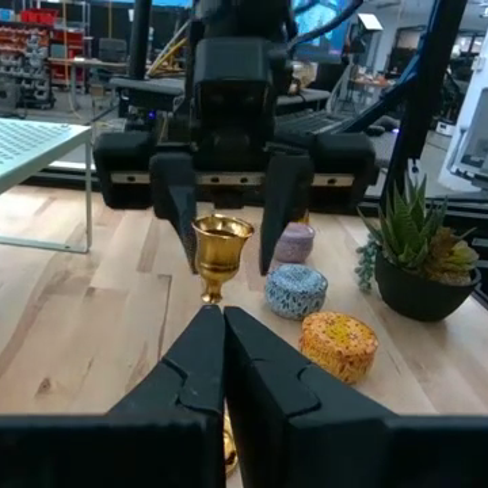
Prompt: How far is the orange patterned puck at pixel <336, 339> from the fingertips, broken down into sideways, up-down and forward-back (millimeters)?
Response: right 117 / down 140 / forward 219

